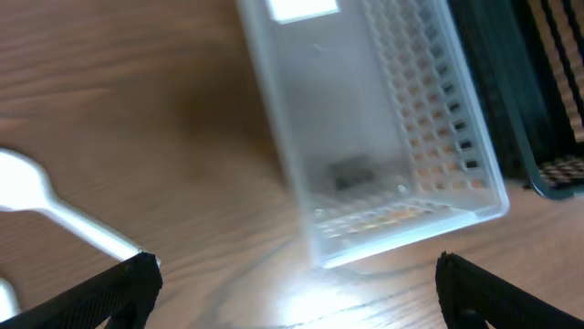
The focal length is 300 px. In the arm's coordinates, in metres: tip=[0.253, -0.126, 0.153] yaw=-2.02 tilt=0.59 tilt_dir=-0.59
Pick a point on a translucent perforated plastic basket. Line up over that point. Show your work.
Translucent perforated plastic basket: pixel (381, 135)
Where the gripper would land: (275, 227)
Error right in the picture ≈ 0.096 m
Error up in the picture ≈ 0.084 m
Picture right, in the arm's axes = (cos(yaw), sin(yaw)) = (cos(-2.02), sin(-2.02)) = (-0.434, -0.901)
Picture up, in the arm's axes = (-sin(yaw), cos(yaw)) = (0.901, -0.434)
Move = error right * picture right + error up * picture up = 0.096 * (-0.434, -0.901) + 0.084 * (0.901, -0.434) = (0.034, -0.123) m
Target = tip + move = (0.253, -0.126) + (0.034, -0.123) = (0.287, -0.249) m
Length of the move = sqrt(0.034^2 + (-0.123)^2) = 0.128 m
Already lined up (within 0.02 m)? 0.128 >= 0.02, so no
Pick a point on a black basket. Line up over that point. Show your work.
Black basket: pixel (520, 35)
Where the gripper would land: (275, 227)
Error right in the picture ≈ 0.237 m
Error up in the picture ≈ 0.188 m
Picture right, in the arm's axes = (cos(yaw), sin(yaw)) = (cos(-2.02), sin(-2.02)) = (-0.434, -0.901)
Picture up, in the arm's axes = (-sin(yaw), cos(yaw)) = (0.901, -0.434)
Move = error right * picture right + error up * picture up = 0.237 * (-0.434, -0.901) + 0.188 * (0.901, -0.434) = (0.067, -0.295) m
Target = tip + move = (0.253, -0.126) + (0.067, -0.295) = (0.320, -0.421) m
Length of the move = sqrt(0.067^2 + (-0.295)^2) = 0.303 m
Already lined up (within 0.02 m)? 0.303 >= 0.02, so no
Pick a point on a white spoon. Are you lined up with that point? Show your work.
White spoon: pixel (27, 195)
Where the gripper would land: (275, 227)
Error right in the picture ≈ -0.203 m
Error up in the picture ≈ 0.025 m
Picture right, in the arm's axes = (cos(yaw), sin(yaw)) = (cos(-2.02), sin(-2.02)) = (-0.434, -0.901)
Picture up, in the arm's axes = (-sin(yaw), cos(yaw)) = (0.901, -0.434)
Move = error right * picture right + error up * picture up = -0.203 * (-0.434, -0.901) + 0.025 * (0.901, -0.434) = (0.111, 0.172) m
Target = tip + move = (0.253, -0.126) + (0.111, 0.172) = (0.364, 0.046) m
Length of the move = sqrt(0.111^2 + 0.172^2) = 0.205 m
Lined up (within 0.02 m)? 0.205 >= 0.02, so no
